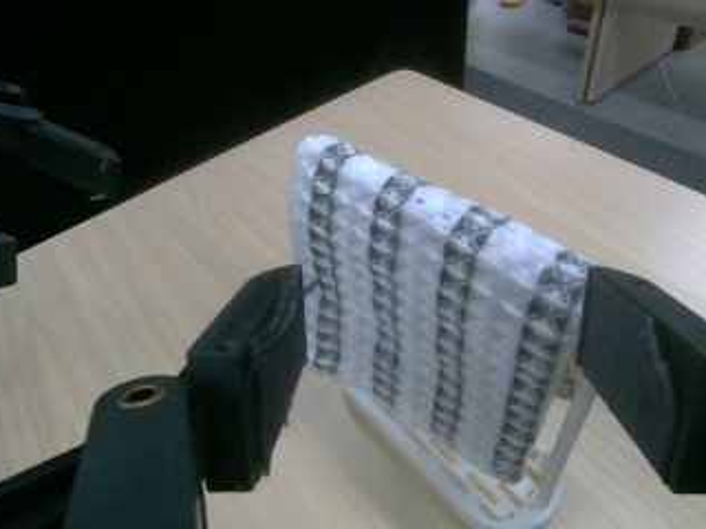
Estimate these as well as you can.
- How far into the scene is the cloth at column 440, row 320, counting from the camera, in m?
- approx. 0.187m
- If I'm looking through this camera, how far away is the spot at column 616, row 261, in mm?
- approx. 381mm
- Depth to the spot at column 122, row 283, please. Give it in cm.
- approx. 45.5cm
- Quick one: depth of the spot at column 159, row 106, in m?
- approx. 1.077m
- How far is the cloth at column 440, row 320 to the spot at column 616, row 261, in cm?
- approx. 26.9cm
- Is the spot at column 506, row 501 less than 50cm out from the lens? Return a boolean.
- true
